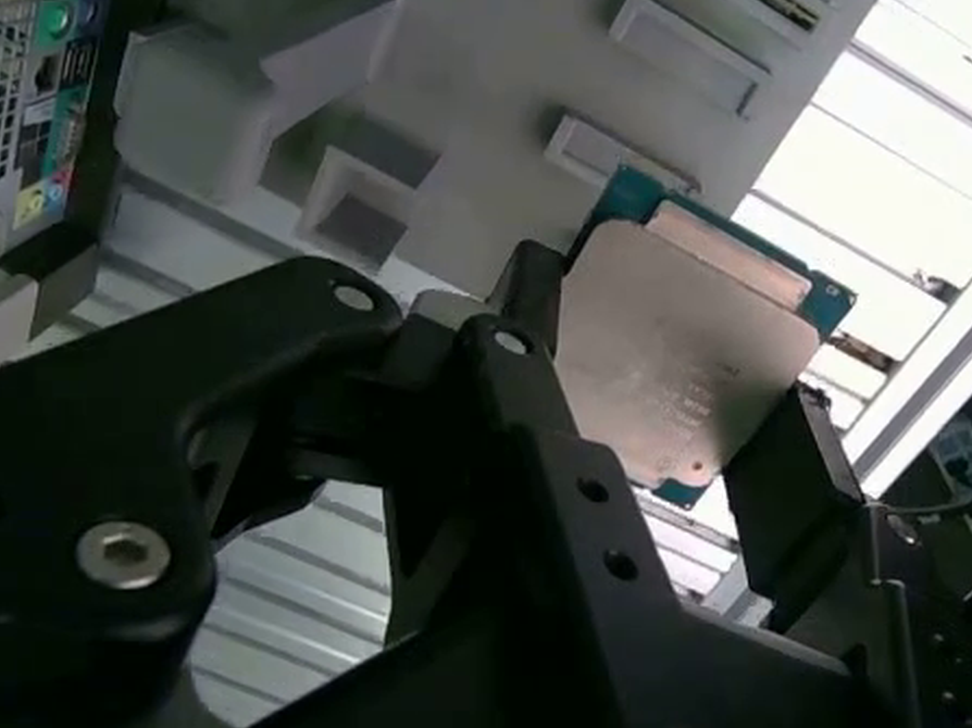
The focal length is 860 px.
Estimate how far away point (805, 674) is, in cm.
8.7
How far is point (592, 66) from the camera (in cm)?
30.8
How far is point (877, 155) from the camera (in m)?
0.326
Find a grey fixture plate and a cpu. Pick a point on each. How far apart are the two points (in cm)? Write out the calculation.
Grey fixture plate: at (479, 7), depth ≈ 29.9 cm
Cpu: at (679, 361), depth ≈ 14.3 cm
Offset across the image ≈ 14.1 cm
Depth offset = 29.9 - 14.3 = 15.6 cm
Distance = sqrt(offset across the image^2 + depth offset^2) = sqrt(14.1^2 + 15.6^2) = 21.0 cm
